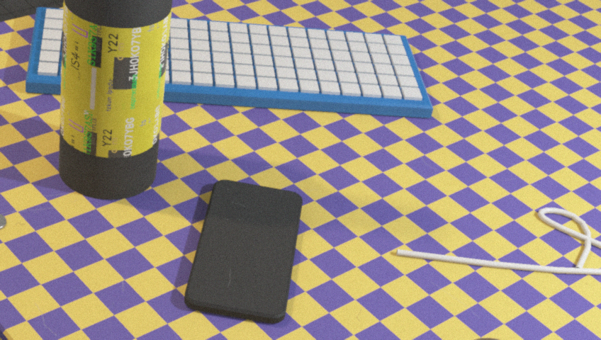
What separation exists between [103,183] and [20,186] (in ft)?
0.21

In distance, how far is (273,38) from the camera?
1.06 m

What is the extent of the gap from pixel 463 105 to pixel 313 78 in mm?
146

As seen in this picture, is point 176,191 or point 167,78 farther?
point 167,78

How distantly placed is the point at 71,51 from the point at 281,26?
333 mm

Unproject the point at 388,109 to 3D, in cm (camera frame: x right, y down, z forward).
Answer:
(7.8, -5.4, 100.9)

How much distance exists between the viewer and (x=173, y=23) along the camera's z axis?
1.06 m

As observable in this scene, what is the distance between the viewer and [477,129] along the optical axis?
1.02m

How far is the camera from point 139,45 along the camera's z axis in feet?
2.58

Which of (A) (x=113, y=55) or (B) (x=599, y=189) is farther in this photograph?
(B) (x=599, y=189)

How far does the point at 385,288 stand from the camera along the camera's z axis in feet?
2.70

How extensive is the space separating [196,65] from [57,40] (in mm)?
126

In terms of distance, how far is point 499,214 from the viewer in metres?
0.92

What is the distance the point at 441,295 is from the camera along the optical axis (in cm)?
82.7

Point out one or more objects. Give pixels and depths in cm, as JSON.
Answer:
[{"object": "keyboard", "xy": [264, 67], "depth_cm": 101.8}]

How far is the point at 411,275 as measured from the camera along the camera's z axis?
0.84m

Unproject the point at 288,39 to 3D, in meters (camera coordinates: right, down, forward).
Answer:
(-0.012, -0.125, 1.073)

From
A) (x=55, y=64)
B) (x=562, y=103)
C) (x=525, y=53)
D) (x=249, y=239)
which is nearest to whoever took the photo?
(x=249, y=239)
